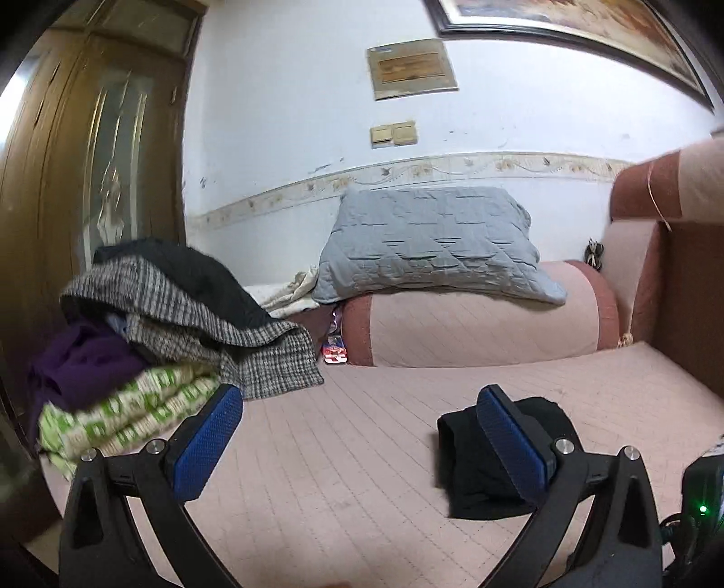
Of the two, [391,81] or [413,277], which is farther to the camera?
[391,81]

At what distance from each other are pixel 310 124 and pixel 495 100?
2.507 feet

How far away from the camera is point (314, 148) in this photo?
1020mm

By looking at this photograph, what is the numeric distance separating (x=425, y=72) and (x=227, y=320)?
113.1 centimetres

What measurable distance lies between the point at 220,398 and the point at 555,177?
109.9 centimetres

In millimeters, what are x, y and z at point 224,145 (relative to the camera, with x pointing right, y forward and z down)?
(-717, 1176, -840)

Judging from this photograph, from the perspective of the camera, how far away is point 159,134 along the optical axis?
3.740ft

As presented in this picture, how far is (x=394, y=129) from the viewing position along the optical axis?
0.899 metres

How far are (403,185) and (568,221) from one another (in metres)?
0.620

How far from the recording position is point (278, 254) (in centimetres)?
116.3

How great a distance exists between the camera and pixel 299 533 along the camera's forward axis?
0.227 meters

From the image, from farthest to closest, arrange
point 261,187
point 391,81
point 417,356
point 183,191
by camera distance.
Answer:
point 183,191, point 261,187, point 391,81, point 417,356

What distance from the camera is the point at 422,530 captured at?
0.730 feet

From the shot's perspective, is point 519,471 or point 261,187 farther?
point 261,187

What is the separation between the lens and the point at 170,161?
4.032ft

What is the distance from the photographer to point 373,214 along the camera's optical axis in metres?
0.819

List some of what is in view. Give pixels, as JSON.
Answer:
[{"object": "door", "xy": [90, 158]}]

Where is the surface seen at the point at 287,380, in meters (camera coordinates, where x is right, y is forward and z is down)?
(-0.165, 0.606, 0.171)
